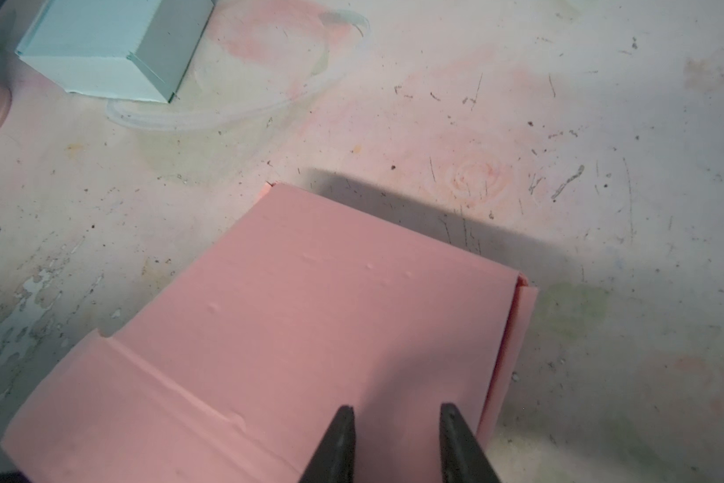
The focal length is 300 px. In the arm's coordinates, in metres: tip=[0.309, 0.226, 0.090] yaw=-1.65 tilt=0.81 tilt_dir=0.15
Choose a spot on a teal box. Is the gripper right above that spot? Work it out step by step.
Teal box: pixel (112, 36)
Going straight down, the gripper lands at: (397, 415)
Offset right in the picture ≈ -0.252 m
Offset up in the picture ≈ 0.264 m
Picture right, in the arm's axes = (cos(yaw), sin(yaw)) = (cos(-1.65), sin(-1.65)) = (-0.079, -0.997)
Picture up, in the arm's axes = (-sin(yaw), cos(yaw)) = (0.997, -0.079)
Move = offset right × picture right + offset up × picture up = -0.252 × (-0.079, -0.997) + 0.264 × (0.997, -0.079) = (0.283, 0.230) m
Target = tip + move = (0.309, 0.226) + (0.283, 0.230) = (0.592, 0.456) m
Length of the move = √(0.283² + 0.230²) = 0.365 m
Lined up (within 0.02 m)? 0.365 ≥ 0.02, so no
